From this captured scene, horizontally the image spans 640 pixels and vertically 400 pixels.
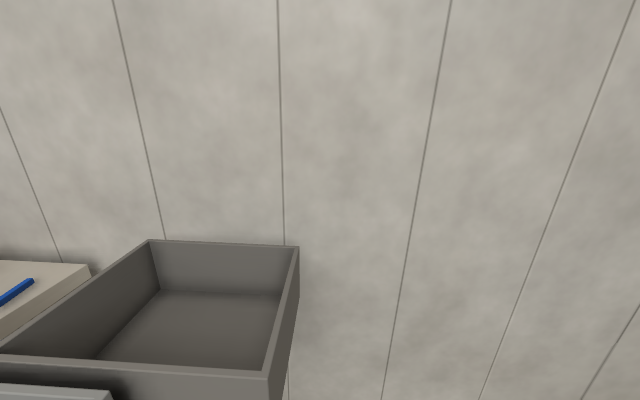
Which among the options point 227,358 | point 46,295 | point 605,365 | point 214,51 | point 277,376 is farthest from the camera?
point 605,365

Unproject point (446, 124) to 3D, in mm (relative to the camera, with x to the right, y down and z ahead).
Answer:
(253, -151, 484)

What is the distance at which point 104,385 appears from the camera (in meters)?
0.281

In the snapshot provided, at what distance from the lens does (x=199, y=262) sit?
0.542 meters

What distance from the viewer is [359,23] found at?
0.432 meters

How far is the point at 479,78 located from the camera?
1.487 feet

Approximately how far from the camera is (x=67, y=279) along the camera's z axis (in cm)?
56.2

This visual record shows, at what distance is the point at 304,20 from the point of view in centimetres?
43.4

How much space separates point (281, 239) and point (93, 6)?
572 mm

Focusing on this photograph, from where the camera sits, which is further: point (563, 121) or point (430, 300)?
point (430, 300)

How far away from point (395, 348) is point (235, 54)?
837 mm

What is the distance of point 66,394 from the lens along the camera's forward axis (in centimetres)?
24.6

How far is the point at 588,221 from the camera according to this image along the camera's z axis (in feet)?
1.773

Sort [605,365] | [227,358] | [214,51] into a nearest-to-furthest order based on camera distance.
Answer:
[227,358] < [214,51] < [605,365]

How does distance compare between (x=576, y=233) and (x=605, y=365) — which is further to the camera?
(x=605, y=365)

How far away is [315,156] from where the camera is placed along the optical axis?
0.518 metres

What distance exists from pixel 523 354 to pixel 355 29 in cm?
93.9

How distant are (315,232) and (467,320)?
0.483m

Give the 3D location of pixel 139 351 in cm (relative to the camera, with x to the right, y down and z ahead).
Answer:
(-31.9, 26.8, 42.7)

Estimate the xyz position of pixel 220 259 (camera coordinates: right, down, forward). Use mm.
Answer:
(-221, 132, 537)

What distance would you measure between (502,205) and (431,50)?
0.362 meters

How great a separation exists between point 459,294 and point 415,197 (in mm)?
302

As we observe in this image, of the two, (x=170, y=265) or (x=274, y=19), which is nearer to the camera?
(x=274, y=19)
